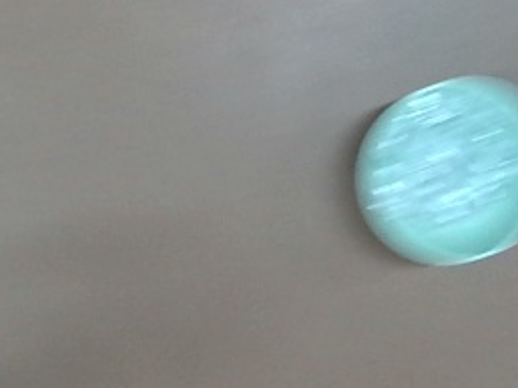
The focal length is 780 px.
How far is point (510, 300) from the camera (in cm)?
63.3
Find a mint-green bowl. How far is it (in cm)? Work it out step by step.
Location: (460, 167)
Edge pixels: (431, 87), (487, 255)
Size in pixels = √((487 - 431)² + (255 - 87)²) = 177 px
True size ≈ 13.4 cm
Depth = focal length · true size / size in pixels = 780 · 13.4 / 177 = 59.1 cm
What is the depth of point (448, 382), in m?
0.638
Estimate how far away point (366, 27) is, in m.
0.618
